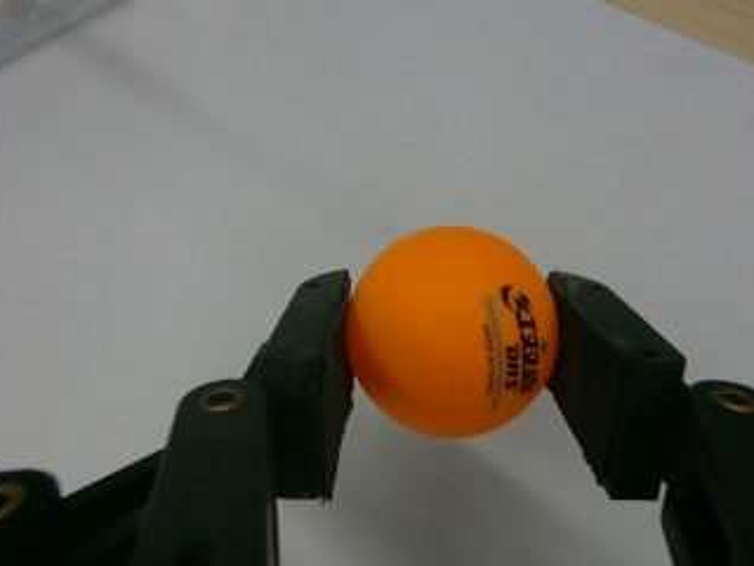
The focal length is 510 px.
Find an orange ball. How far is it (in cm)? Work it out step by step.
Pixel: (451, 324)
Endpoints: (378, 257), (527, 406)
Span in the image = √((527 − 378)² + (406 − 257)²) = 211 px
Real span ≈ 3.3 cm
Depth = focal length × real span / span in the image = 510 × 3.3 / 211 = 8.0 cm
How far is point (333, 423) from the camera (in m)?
0.077
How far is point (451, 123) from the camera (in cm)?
20.5
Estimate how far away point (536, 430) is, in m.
0.147
